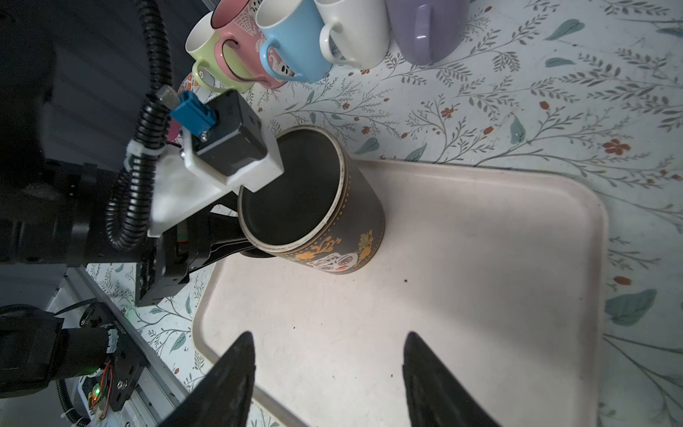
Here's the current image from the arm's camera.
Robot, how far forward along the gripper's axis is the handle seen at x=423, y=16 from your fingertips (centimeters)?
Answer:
~23.1cm.
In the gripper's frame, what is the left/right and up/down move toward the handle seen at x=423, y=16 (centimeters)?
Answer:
9.8cm to the right, 14.0cm up.
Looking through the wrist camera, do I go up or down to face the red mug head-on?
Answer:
Up.
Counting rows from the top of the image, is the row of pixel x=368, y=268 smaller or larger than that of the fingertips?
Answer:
Smaller.
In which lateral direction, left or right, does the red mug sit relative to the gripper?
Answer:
Left.
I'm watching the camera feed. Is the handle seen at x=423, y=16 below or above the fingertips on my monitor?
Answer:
Above.
